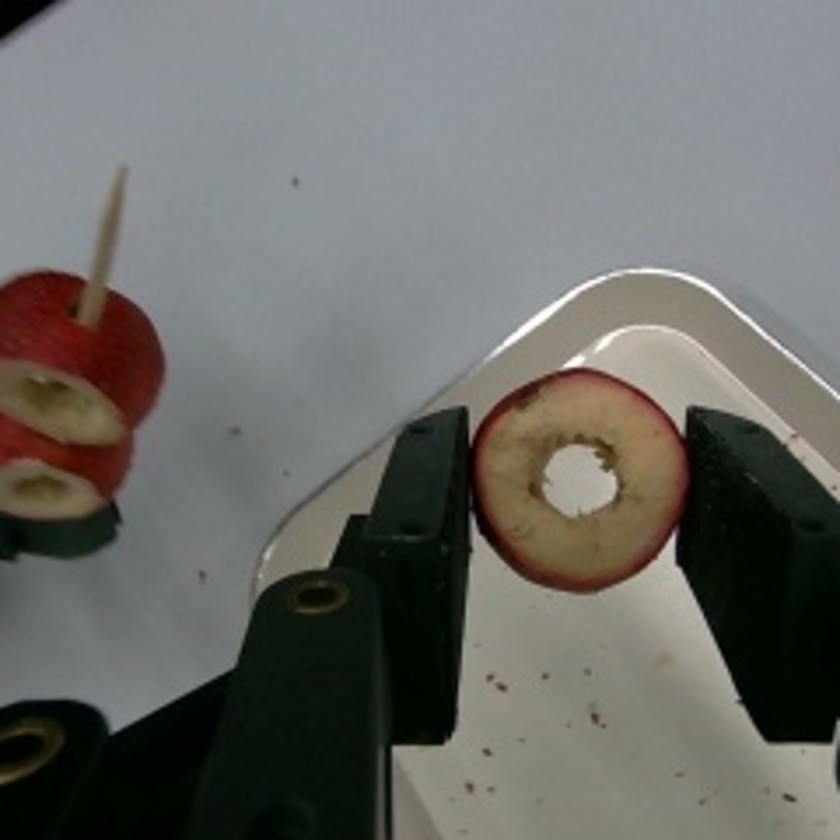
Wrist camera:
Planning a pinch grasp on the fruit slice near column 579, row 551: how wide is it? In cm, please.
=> Something like 2.3 cm.
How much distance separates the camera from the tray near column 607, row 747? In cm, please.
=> Around 17.5 cm.
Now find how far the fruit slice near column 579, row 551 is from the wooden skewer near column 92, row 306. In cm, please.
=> 9.8 cm or so.
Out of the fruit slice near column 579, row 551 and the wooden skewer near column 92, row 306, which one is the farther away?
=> Farther: the wooden skewer
